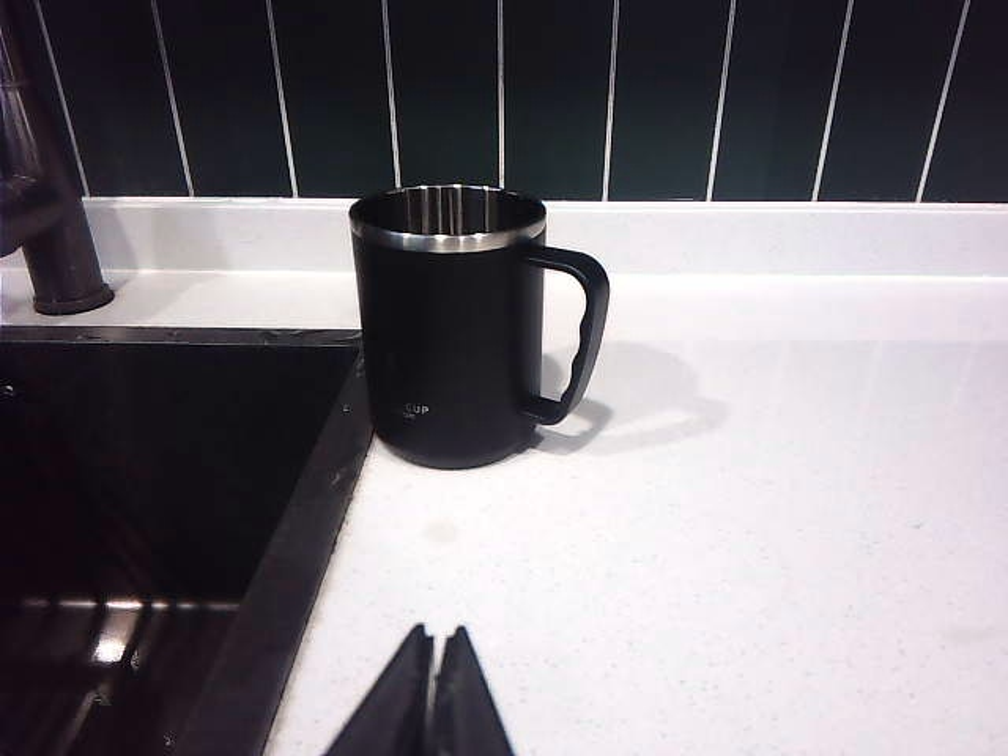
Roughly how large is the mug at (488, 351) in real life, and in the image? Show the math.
True size ≈ 12.9 cm
Endpoints: (472, 185), (499, 457)
Apparent size = sqrt((499 - 472)^2 + (457 - 185)^2) = 273 px
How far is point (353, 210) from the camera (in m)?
0.300
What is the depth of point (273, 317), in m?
0.476
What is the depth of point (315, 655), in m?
0.235
